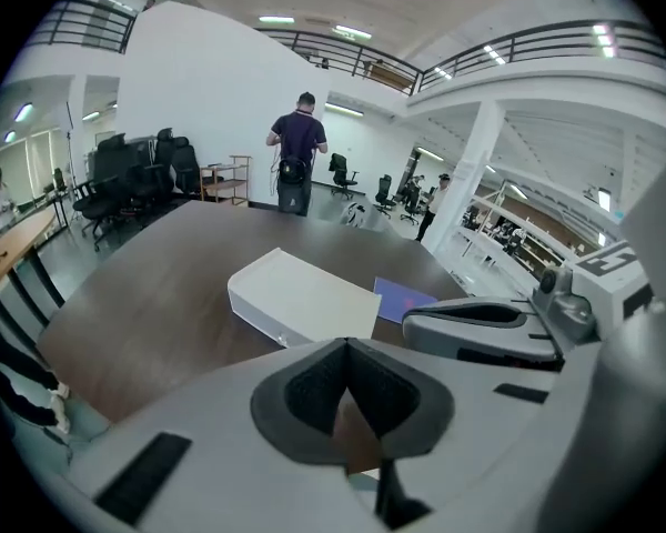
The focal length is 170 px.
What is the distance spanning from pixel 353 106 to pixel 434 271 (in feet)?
16.84

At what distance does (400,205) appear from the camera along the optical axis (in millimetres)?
5362

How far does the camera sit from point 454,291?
1.779ft

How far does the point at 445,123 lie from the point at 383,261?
4801 mm

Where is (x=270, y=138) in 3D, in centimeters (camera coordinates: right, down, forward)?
(-63.0, -124.4, 134.4)

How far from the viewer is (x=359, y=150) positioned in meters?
4.32

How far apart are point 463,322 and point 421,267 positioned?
24.23 inches

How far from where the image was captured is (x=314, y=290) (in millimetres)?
300

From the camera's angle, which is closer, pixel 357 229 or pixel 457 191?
pixel 357 229

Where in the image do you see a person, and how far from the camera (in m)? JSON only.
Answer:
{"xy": [298, 154], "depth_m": 1.368}

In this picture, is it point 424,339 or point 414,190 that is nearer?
point 424,339

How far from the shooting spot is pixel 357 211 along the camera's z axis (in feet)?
8.45

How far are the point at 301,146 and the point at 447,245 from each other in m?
2.34

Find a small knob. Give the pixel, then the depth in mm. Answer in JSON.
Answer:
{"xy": [282, 338], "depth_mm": 254}

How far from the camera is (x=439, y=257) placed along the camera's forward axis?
2269mm

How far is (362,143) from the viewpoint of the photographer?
13.778 ft

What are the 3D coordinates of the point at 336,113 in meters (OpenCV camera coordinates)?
(0.053, -4.242, 3.655)

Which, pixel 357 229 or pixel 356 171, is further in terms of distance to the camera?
pixel 356 171

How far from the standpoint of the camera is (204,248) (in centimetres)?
42.3
